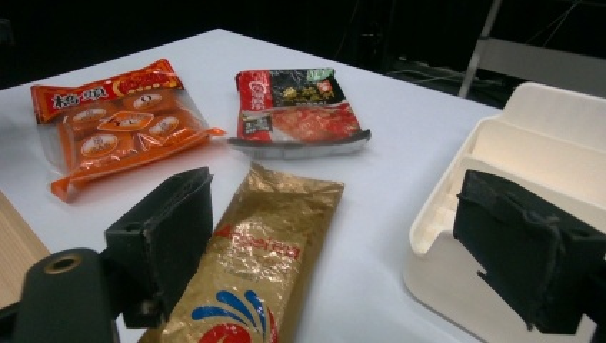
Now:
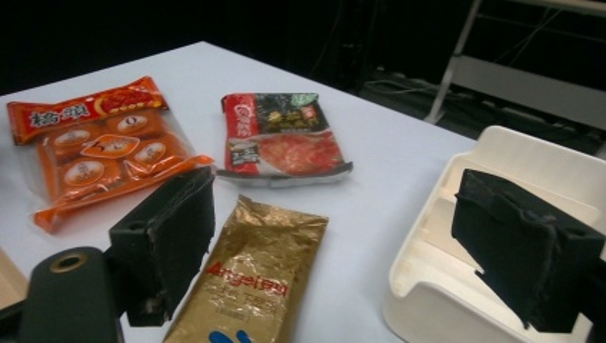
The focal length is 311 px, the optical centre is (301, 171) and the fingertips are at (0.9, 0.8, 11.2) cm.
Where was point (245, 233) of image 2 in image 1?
[256, 199]
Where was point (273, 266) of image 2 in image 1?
[285, 229]
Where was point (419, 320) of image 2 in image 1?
[442, 279]
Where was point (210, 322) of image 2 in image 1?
[218, 281]
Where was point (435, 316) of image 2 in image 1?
[460, 271]
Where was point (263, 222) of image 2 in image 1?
[276, 189]
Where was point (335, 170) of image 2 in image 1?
[351, 138]
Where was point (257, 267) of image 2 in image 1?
[268, 230]
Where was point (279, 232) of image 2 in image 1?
[292, 197]
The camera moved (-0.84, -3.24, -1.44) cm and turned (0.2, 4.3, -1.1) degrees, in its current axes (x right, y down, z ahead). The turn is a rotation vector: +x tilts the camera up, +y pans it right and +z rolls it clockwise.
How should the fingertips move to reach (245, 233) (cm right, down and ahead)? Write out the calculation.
In image 1: (256, 199)
Lens distortion: small
With the camera's turn undone = (256, 199) rotated by (-0.2, -4.3, 1.1) degrees = (231, 199)
Parallax in y = 199 - 233 = -34 px
Pixels from centre = 199 - 171 = 28 px
Depth = (focal length * move down - pixels from centre * move ahead) / parallax = (311 * (-3.24) - 28 * (-1.44)) / (-34) = (-1007.64 - (-40.32)) / (-34) = -967.32 / (-34) = 28.5 cm
Right of the camera = (x - centre x) * depth / focal length = (245 - 301) * 28.5 / 311 = -5.1 cm
Down from the camera = (y - centre y) * depth / focal length = (233 - 171) * 28.5 / 311 = 5.7 cm
From the fingertips = (right, down, depth) - fingertips = (-5.1, 5.7, 28.5) - (0.9, 0.8, 11.2) = (-6.0, 4.9, 17.3) cm
Between the fingers? no
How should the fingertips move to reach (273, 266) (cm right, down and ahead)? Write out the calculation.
In image 1: (285, 229)
Lens distortion: small
With the camera's turn undone = (285, 229) rotated by (-0.2, -4.3, 1.1) degrees = (260, 230)
Parallax in y = 230 - 266 = -36 px
Pixels from centre = 230 - 171 = 59 px
Depth = (focal length * move down - pixels from centre * move ahead) / parallax = (311 * (-3.24) - 59 * (-1.44)) / (-36) = (-1007.64 - (-84.96)) / (-36) = -922.68 / (-36) = 25.6 cm
Right of the camera = (x - centre x) * depth / focal length = (273 - 301) * 25.6 / 311 = -2.3 cm
Down from the camera = (y - centre y) * depth / focal length = (266 - 171) * 25.6 / 311 = 7.8 cm
From the fingertips = (right, down, depth) - fingertips = (-2.3, 7.8, 25.6) - (0.9, 0.8, 11.2) = (-3.2, 7.0, 14.4) cm
Between the fingers? no
